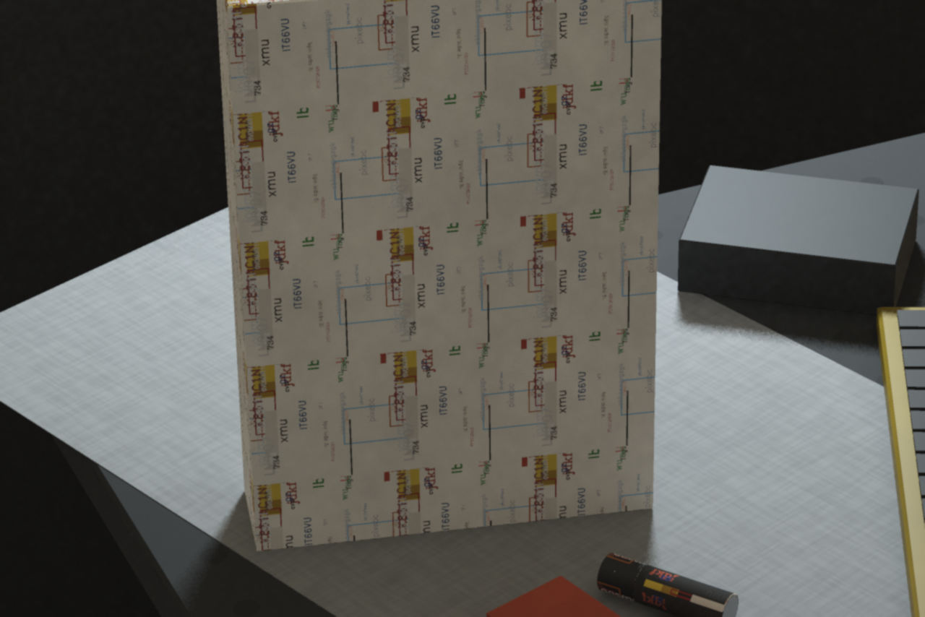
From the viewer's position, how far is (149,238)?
224.3 cm

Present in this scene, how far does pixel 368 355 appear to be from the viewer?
1646mm

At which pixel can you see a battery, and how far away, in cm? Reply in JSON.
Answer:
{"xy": [663, 589], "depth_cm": 163.8}

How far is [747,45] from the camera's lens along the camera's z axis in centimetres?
235.9

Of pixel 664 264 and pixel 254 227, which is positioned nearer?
pixel 254 227

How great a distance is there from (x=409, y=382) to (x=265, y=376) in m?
0.068

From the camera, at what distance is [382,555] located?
1690 mm

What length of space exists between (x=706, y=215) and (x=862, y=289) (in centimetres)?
9.5

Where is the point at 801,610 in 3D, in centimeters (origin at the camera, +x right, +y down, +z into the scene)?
(15.7, 14.0, 164.8)

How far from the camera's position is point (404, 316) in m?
1.638

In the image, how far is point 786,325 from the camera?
6.105ft

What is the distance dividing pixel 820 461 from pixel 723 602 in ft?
0.496

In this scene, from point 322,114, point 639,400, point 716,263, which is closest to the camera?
point 322,114

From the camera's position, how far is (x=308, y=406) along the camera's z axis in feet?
5.431

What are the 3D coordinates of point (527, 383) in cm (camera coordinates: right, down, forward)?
(3.1, 3.5, 166.9)

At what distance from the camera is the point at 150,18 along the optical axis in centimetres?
216.6

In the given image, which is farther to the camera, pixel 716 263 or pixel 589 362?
pixel 716 263

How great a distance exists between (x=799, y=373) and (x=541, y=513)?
0.186 metres
